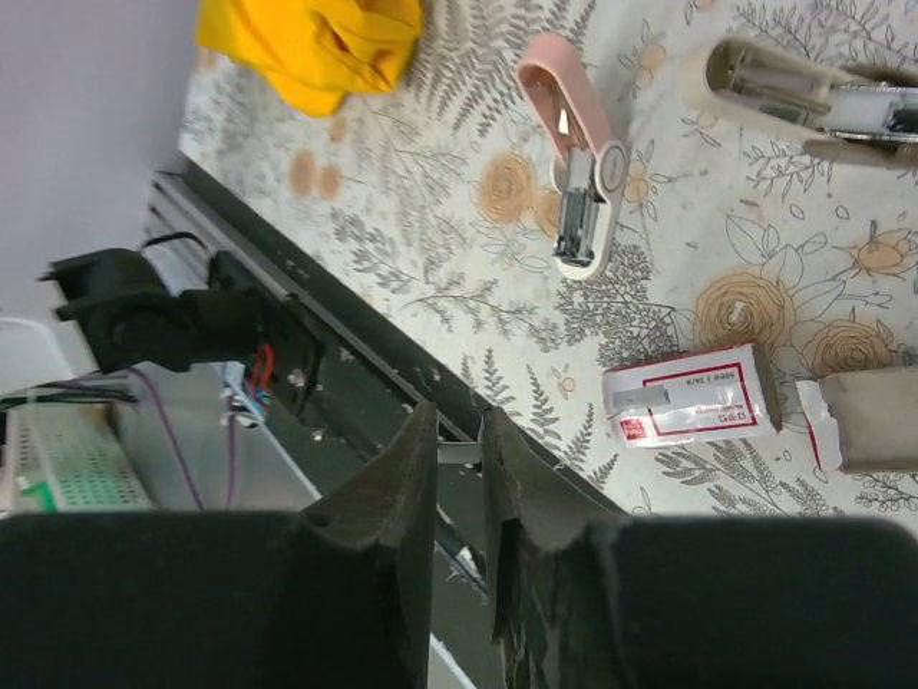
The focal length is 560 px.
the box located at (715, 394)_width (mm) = 37
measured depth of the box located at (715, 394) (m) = 0.23
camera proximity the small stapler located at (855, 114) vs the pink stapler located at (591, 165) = small stapler
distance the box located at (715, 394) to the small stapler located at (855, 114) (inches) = 4
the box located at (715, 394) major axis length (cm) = 7
